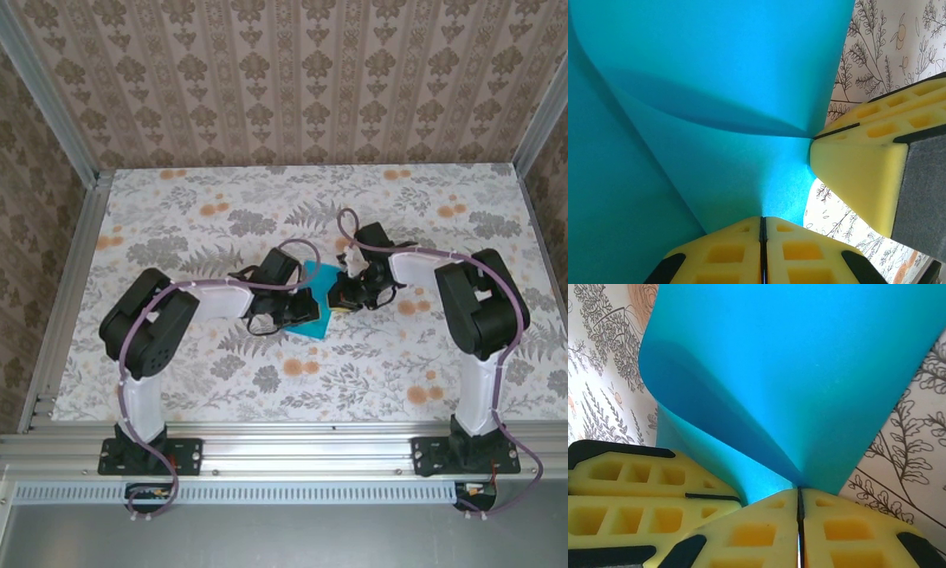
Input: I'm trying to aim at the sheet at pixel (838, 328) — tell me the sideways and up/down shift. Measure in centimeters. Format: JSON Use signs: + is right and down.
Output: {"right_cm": 0.8, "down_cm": -5.7}
